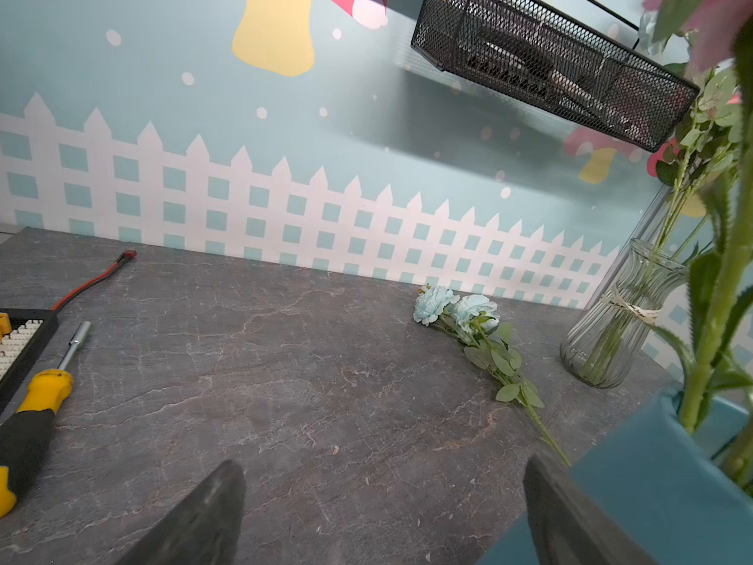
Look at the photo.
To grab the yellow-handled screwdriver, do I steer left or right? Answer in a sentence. That's left.
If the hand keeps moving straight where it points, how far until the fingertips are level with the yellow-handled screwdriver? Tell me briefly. About 8.2 centimeters, forward only.
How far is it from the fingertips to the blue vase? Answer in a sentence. I'd put it at 11.5 centimeters.
